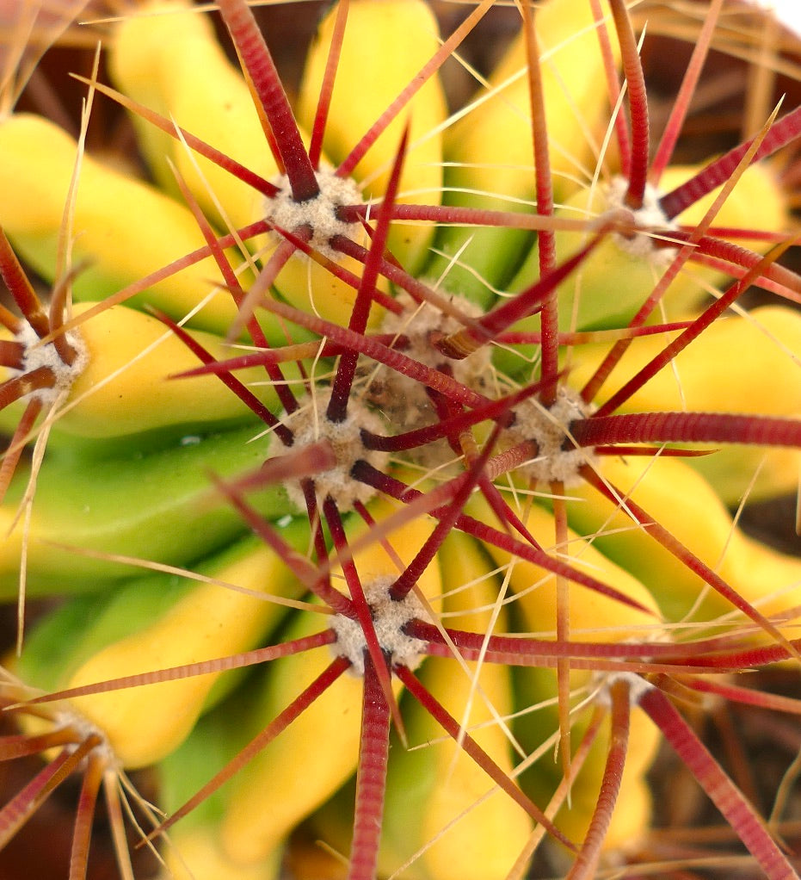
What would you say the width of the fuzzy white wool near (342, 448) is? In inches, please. 0.5 inches.
